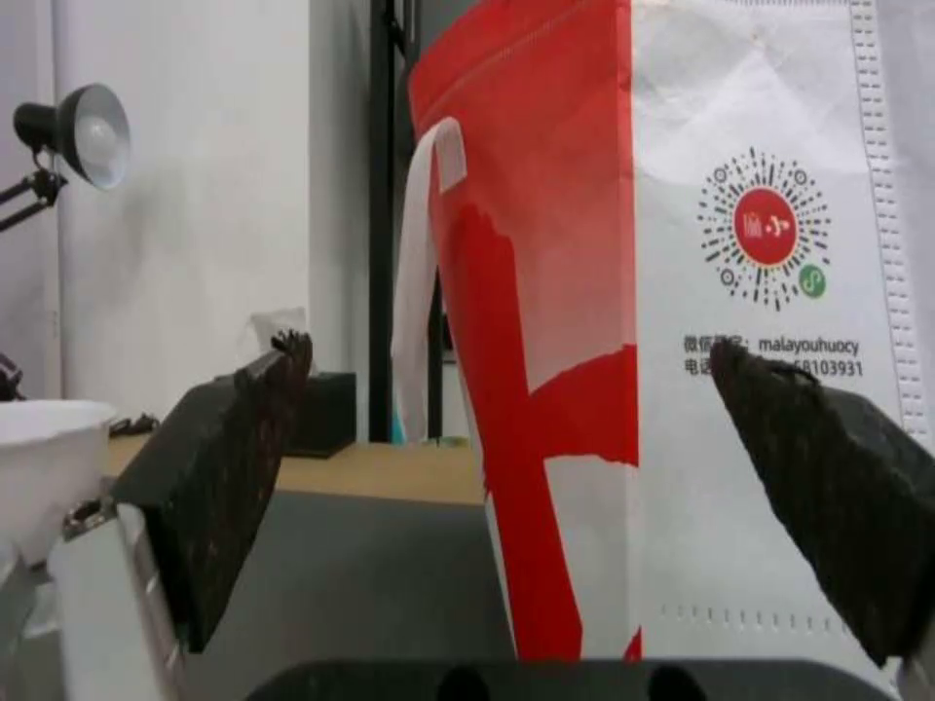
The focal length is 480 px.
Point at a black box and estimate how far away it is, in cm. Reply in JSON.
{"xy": [326, 424], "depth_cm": 75.8}
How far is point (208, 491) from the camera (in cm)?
8.0
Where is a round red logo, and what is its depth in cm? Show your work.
Position in the image: (765, 217)
Edges: (734, 231), (796, 222)
Size in the image = sqrt((796 - 734)**2 + (231 - 222)**2) = 63 px
Real size ~ 2.3 cm
Depth = focal length * real size / size in the image = 480 * 2.3 / 63 = 17.5 cm
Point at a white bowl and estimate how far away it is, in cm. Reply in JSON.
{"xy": [54, 441], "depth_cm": 40.2}
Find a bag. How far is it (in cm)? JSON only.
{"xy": [660, 178], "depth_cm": 17.8}
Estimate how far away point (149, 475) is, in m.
0.074
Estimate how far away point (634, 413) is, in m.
0.172
